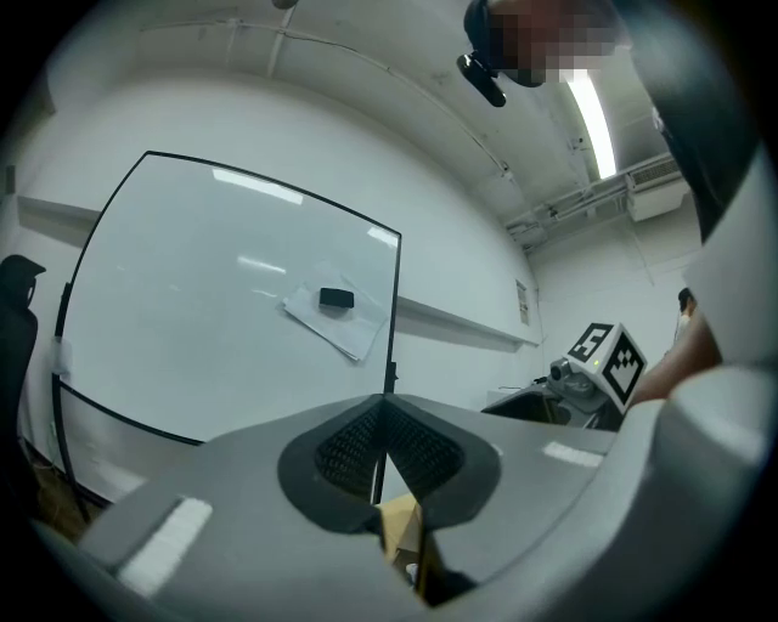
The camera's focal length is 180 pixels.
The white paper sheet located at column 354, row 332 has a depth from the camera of 62.0cm.
